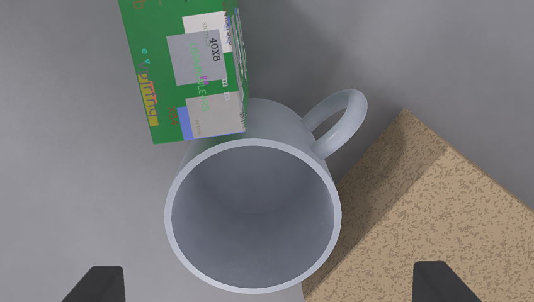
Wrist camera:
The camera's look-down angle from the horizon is 69°.
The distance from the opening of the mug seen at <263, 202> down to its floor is 7.7 centimeters.
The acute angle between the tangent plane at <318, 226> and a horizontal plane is 90°.
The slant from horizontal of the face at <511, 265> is 0°.
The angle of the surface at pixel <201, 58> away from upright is 90°.
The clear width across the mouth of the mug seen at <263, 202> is 8.0 centimeters.
